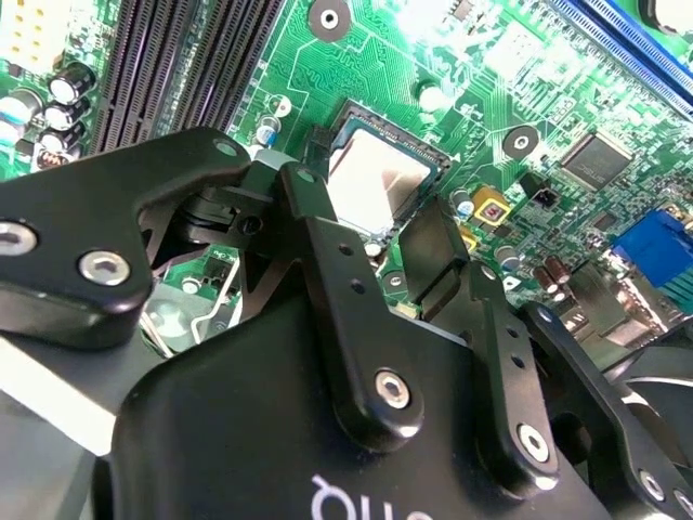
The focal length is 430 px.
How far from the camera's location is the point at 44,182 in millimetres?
71

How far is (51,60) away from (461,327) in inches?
5.12

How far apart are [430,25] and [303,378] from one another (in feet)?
0.342

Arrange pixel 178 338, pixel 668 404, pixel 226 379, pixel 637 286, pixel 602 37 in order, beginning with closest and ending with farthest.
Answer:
pixel 226 379 < pixel 602 37 < pixel 668 404 < pixel 637 286 < pixel 178 338

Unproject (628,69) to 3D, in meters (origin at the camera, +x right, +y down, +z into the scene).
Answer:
(0.087, -0.058, 0.130)

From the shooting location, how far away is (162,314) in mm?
208

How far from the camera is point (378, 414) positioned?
6.3 centimetres

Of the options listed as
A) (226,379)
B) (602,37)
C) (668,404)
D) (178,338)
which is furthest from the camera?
(178,338)

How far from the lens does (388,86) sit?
132mm

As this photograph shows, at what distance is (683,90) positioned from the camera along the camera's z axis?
125 millimetres

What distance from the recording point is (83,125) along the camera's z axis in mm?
136

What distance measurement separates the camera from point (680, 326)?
0.132 m

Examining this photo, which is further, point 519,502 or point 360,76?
point 360,76

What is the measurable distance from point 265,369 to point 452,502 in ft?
0.114

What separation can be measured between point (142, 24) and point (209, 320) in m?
0.125

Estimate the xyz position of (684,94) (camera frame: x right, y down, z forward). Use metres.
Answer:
(0.101, -0.049, 0.126)

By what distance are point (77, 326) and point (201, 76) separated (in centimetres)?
8.8

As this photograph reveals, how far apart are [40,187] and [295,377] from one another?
0.170 ft

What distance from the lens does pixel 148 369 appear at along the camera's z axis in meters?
0.067

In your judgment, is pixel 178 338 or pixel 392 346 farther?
pixel 178 338

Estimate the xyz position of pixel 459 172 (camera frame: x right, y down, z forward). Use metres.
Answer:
(0.041, -0.030, 0.153)

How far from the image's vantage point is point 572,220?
0.169 meters

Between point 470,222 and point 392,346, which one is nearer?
point 392,346
